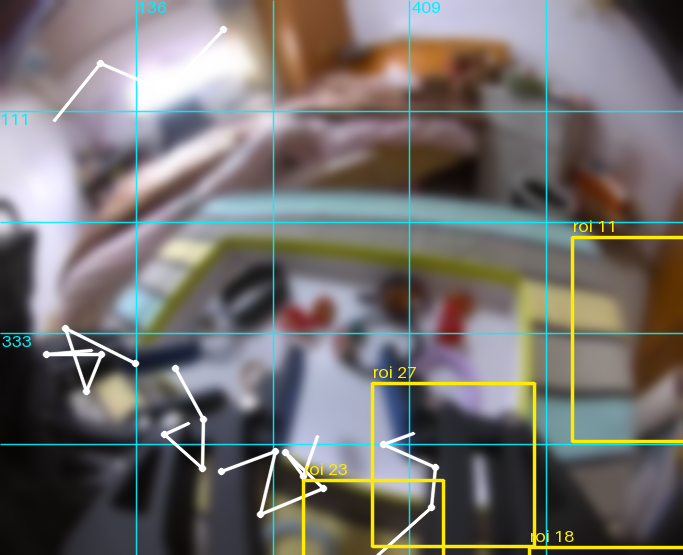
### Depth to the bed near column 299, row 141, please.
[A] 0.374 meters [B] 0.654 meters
B

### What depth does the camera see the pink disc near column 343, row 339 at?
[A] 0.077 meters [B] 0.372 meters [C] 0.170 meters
C

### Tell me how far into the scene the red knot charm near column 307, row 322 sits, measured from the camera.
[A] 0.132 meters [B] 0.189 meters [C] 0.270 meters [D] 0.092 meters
B

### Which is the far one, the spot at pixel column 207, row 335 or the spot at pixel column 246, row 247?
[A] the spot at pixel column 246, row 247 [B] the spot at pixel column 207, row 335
A

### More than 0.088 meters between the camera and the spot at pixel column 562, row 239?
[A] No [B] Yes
B

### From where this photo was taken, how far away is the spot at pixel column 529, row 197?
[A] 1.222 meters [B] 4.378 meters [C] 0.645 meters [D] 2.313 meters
C

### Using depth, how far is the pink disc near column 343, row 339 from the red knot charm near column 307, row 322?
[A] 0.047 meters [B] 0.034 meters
B

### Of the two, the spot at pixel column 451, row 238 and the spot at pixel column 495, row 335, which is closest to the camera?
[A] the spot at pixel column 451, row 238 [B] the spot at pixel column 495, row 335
B

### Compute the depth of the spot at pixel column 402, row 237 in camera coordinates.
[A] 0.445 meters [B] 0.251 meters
B

